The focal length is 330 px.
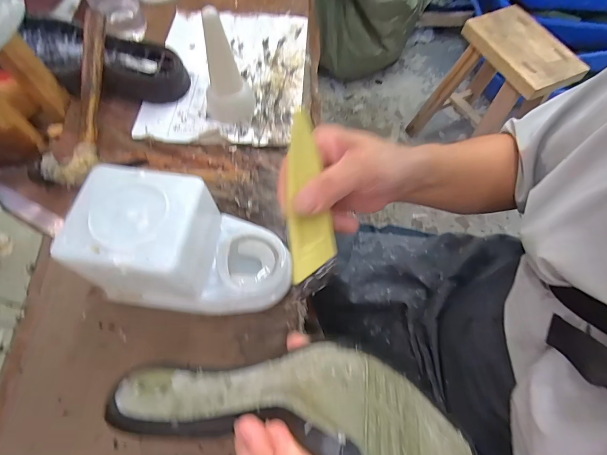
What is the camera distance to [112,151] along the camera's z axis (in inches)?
17.77

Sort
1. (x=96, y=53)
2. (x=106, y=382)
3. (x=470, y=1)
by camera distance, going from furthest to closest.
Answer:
1. (x=470, y=1)
2. (x=96, y=53)
3. (x=106, y=382)

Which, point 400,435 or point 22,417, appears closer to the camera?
point 400,435

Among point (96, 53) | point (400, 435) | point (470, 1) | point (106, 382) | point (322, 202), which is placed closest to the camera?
point (400, 435)

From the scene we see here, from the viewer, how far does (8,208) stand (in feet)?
1.361

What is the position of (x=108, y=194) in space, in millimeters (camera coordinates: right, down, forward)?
(-176, -30, 302)

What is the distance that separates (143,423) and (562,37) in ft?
5.159

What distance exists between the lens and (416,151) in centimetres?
29.3

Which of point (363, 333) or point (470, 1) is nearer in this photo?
point (363, 333)

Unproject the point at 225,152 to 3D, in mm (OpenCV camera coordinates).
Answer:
(-110, -105, 468)

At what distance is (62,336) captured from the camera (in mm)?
357

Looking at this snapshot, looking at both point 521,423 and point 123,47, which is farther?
point 123,47

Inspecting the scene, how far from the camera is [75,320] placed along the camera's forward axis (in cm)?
36.5

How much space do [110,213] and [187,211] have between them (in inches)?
2.58

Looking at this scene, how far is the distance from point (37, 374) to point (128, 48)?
16.93 inches

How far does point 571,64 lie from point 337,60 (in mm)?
759

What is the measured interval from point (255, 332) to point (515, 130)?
360 mm

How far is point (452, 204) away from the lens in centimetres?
35.8

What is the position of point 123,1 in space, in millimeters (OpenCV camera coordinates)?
(-290, -366, 539)

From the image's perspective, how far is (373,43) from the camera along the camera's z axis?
129.4 cm

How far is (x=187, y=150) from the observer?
0.468m

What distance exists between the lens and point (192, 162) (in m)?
0.456

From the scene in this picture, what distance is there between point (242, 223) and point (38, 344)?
0.809 ft
